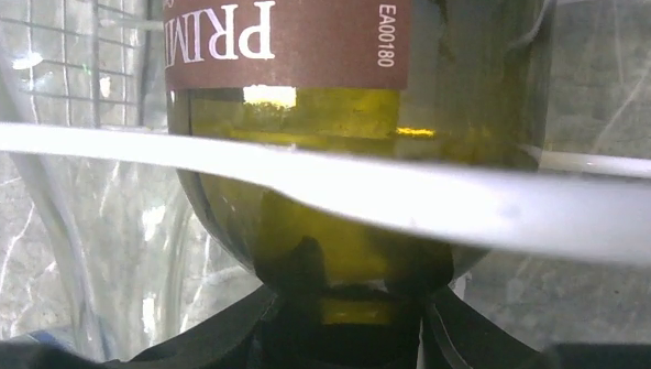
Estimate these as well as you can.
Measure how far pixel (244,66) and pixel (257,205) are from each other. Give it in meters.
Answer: 0.024 meters
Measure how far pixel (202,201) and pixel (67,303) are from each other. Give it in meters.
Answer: 0.215 meters
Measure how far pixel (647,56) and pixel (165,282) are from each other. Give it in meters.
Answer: 0.203 meters
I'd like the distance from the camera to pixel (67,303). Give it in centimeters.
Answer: 26.6 centimeters
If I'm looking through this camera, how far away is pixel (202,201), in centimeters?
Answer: 9.3 centimeters
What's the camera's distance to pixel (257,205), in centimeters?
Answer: 8.7 centimeters
